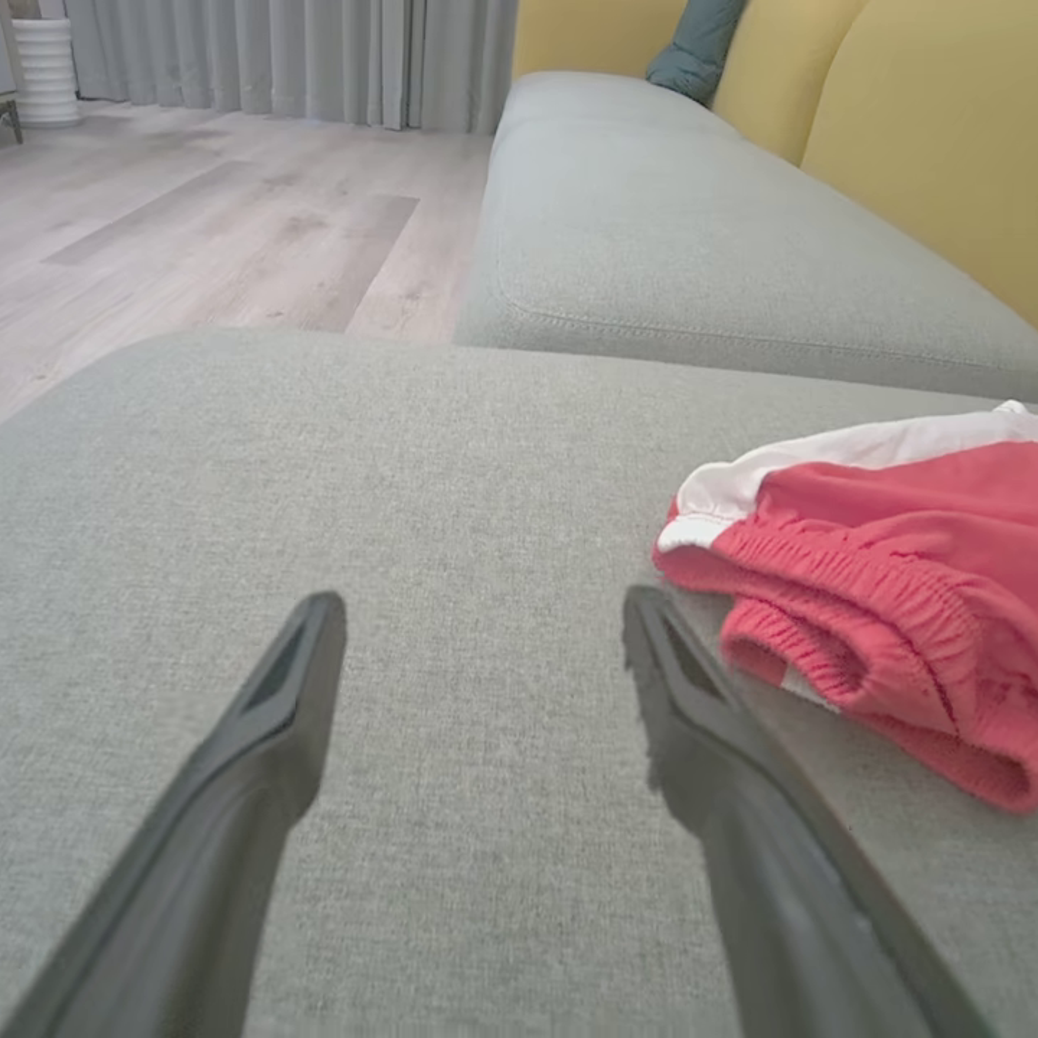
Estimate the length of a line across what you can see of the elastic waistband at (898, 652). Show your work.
Physical size ≈ 4.7 cm
Endpoints: (860, 722), (945, 569)
Size in the image = √((945 - 860)² + (722 - 569)²) = 175 px
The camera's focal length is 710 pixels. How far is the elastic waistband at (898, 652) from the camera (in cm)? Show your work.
Distance = focal length × physical size / size in the image = 710 × 4.7 / 175 = 19.1 cm
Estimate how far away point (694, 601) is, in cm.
24.7
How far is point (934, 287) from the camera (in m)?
0.683
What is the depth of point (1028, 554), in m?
0.200
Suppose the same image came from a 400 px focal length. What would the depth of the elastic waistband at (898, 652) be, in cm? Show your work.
Distance = focal length × physical size / size in the image = 400 × 4.7 / 175 = 10.7 cm
